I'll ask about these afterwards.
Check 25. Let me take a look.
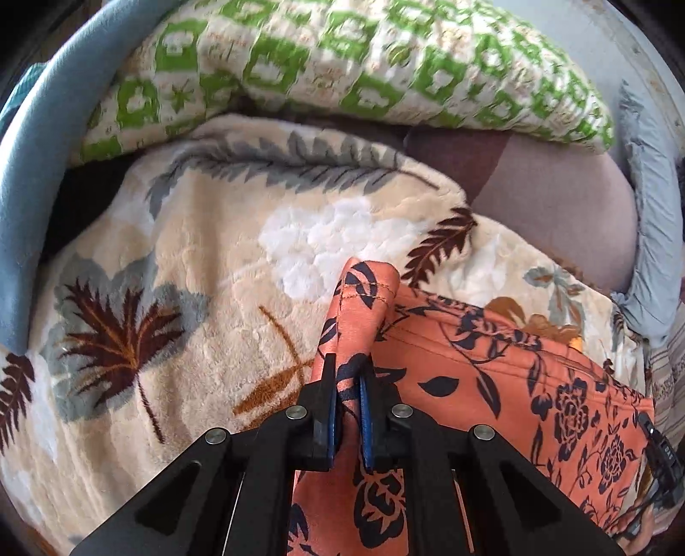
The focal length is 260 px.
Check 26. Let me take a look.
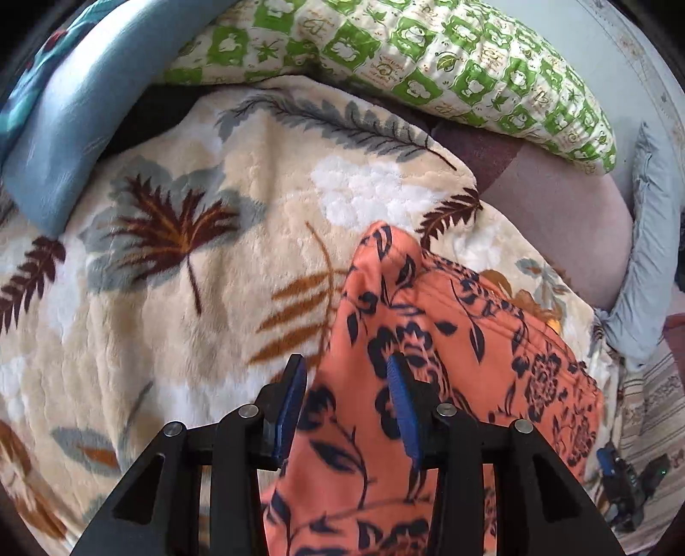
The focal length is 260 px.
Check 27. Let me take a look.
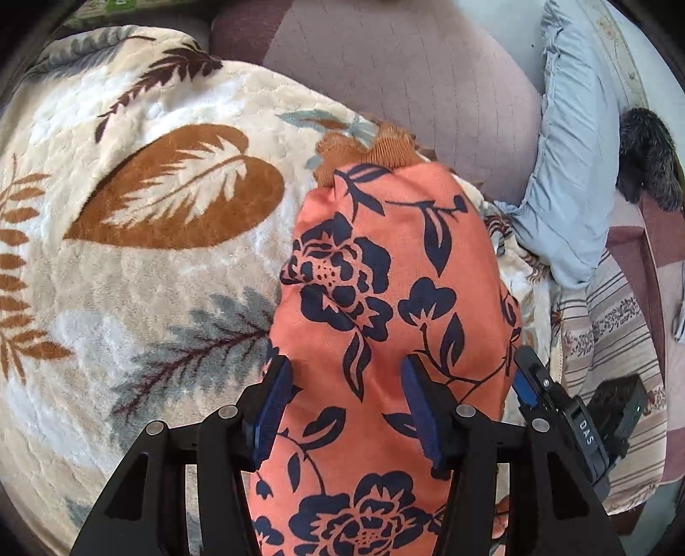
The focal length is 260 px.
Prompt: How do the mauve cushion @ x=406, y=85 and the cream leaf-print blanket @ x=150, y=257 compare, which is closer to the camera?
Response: The cream leaf-print blanket.

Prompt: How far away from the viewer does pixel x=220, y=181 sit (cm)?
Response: 16.5cm.

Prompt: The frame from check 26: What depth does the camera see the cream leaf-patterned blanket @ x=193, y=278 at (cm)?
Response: 16.4cm.

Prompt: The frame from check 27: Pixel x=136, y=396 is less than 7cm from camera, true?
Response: Nope.

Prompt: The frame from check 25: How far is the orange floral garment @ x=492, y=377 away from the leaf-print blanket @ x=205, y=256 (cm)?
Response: 22.0cm.

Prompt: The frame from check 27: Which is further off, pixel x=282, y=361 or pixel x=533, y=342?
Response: Pixel x=533, y=342.

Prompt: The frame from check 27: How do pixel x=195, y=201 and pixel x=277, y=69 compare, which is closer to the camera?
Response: Pixel x=195, y=201.

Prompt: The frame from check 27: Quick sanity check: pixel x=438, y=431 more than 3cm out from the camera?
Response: Yep.

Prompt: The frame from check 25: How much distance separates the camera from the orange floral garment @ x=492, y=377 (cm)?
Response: 15.9cm.

